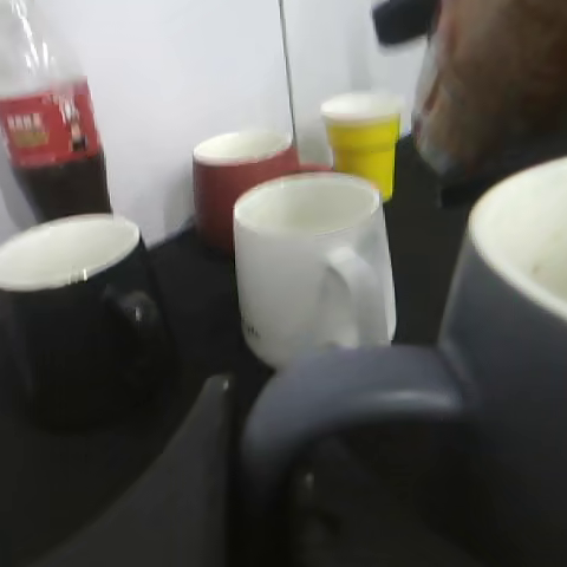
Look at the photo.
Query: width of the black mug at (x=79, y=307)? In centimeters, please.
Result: I'd estimate 7.9 cm.
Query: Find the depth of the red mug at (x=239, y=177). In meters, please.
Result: It's 0.424 m away.
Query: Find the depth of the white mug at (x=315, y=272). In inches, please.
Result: Around 11.3 in.
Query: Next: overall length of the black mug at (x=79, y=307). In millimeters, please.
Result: Somewhere around 118 mm.
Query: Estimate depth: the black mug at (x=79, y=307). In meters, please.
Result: The camera is 0.277 m from the black mug at (x=79, y=307).
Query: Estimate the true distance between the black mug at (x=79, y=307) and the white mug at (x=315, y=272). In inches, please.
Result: Around 4.5 in.
